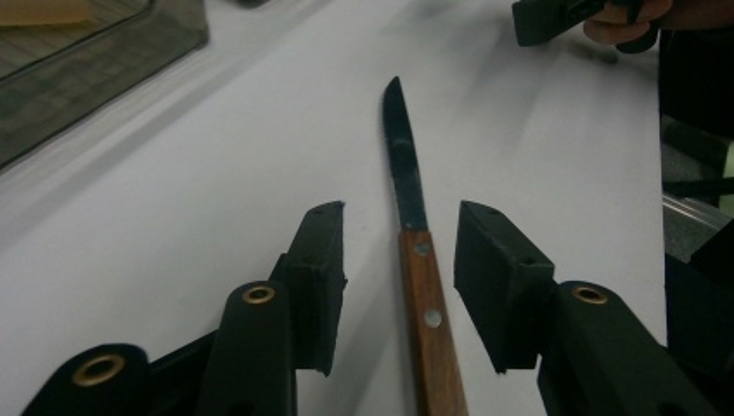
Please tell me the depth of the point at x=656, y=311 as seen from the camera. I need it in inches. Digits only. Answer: 6.3
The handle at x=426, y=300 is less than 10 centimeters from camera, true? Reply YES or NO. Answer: NO
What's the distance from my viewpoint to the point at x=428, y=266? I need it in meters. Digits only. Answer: 0.143
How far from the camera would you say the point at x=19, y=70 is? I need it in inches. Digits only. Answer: 5.4
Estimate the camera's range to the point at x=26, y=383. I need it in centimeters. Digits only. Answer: 11.0
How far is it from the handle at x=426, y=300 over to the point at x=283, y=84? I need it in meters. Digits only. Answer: 0.142
